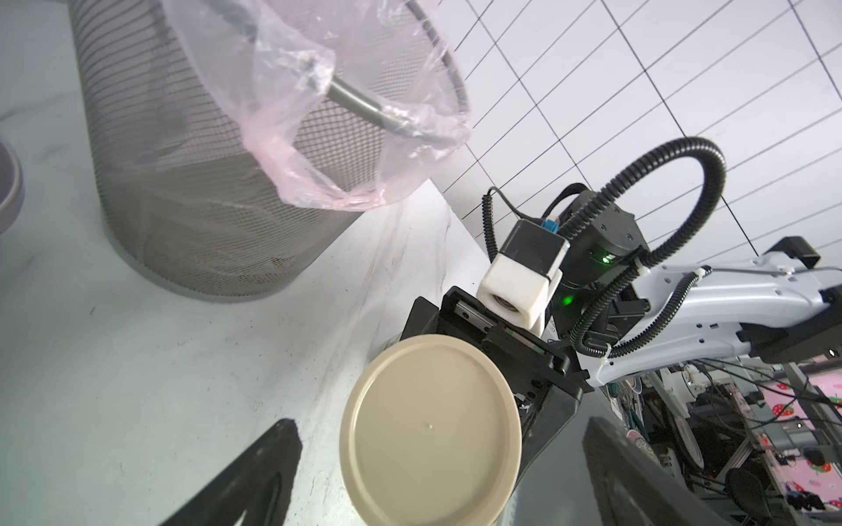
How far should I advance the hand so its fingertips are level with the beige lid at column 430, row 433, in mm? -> 23
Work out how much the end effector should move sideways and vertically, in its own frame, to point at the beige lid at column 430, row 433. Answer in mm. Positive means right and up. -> [-2, -34]
